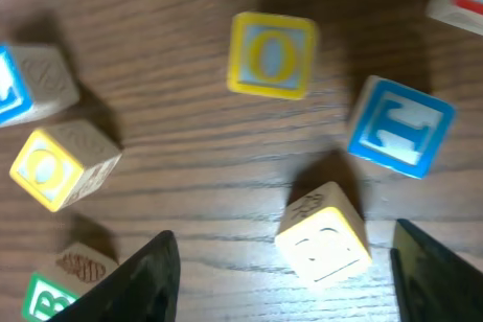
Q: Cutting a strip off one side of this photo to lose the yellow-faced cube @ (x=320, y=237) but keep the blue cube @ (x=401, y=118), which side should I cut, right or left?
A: left
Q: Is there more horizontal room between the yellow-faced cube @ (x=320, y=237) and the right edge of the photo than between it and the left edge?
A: no
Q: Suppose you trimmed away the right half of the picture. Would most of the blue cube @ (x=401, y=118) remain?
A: no
